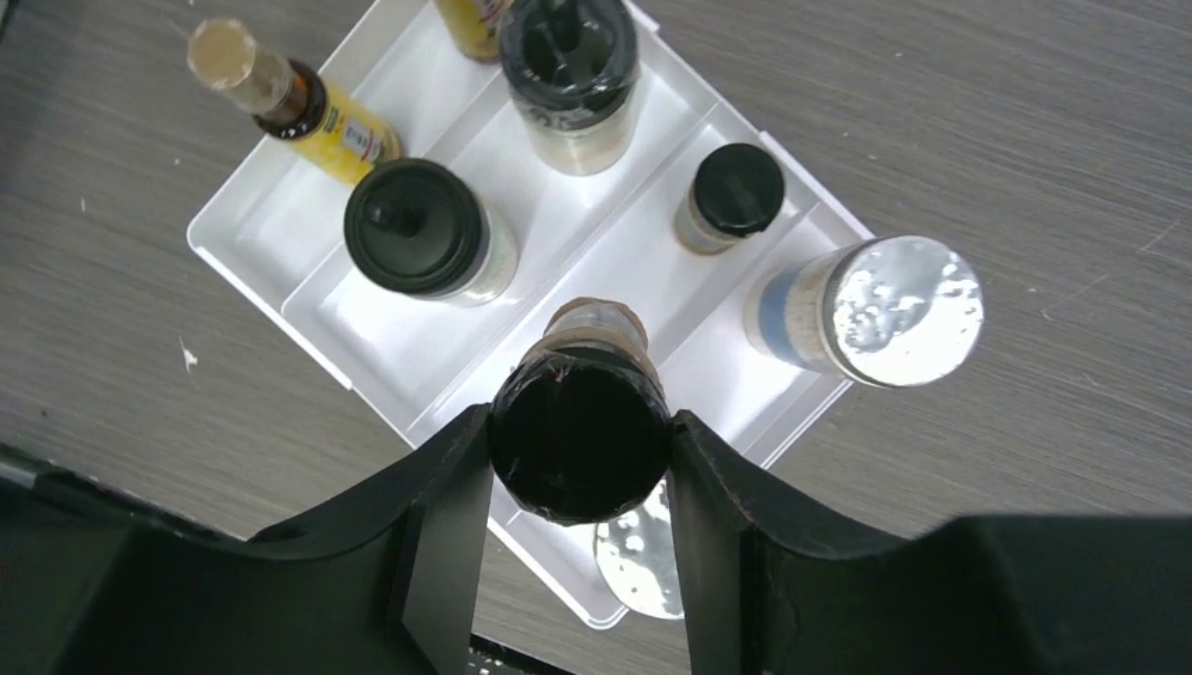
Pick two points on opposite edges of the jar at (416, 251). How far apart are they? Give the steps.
Actual size ≈ 5.7 cm
Edge pixels: (382, 286), (472, 196)
Size in the image = sqrt((472 - 382)^2 + (286 - 196)^2) = 127 px
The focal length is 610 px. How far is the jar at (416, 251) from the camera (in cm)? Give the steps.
Distance from the camera = focal length * actual size / size in the image = 610 * 5.7 / 127 = 27.4 cm
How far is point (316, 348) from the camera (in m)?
0.350
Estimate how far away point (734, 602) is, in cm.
7.7
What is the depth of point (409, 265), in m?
0.272
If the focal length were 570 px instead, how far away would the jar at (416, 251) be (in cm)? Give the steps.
Distance from the camera = focal length * actual size / size in the image = 570 * 5.7 / 127 = 25.6 cm
